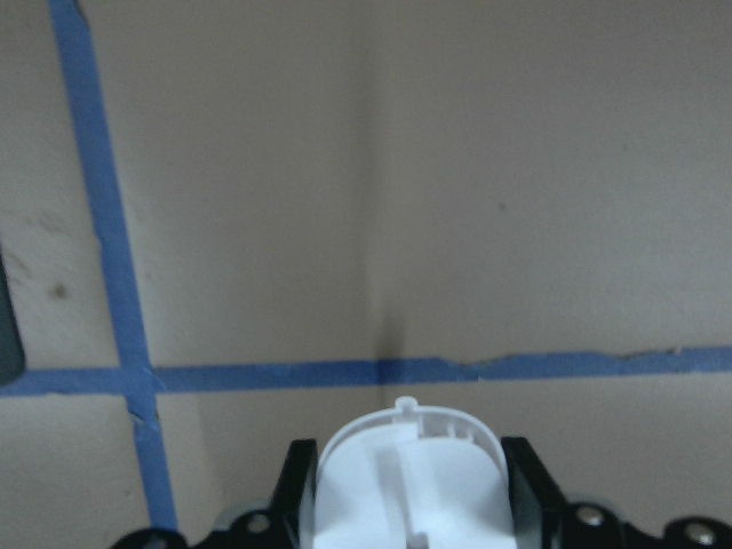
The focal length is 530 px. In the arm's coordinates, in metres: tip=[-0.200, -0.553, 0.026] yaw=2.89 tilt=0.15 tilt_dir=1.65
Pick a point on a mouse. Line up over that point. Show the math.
Mouse: at (406, 482)
Spot straight below the gripper: (407, 465)
Offset right in the image ≈ -0.002 m
Offset up in the image ≈ 0.010 m, ignoring height (the point only appears below the landing spot because of the viewpoint)
Image right, in the arm's axes = (cos(yaw), sin(yaw)) = (cos(2.89), sin(2.89)) = (-0.969, 0.249)
Image up, in the arm's axes = (-sin(yaw), cos(yaw)) = (-0.249, -0.969)
Move = offset right × image right + offset up × image up = -0.002 × (-0.969, 0.249) + 0.010 × (-0.249, -0.969) = (-0.001, -0.010) m
Goal = tip + move = (-0.200, -0.553) + (-0.001, -0.010) = (-0.201, -0.563) m
Length of the move = √((-0.001)² + (-0.010)²) = 0.010 m
Lined up to begin with (within 0.02 m)? 0.010 < 0.02, so yes
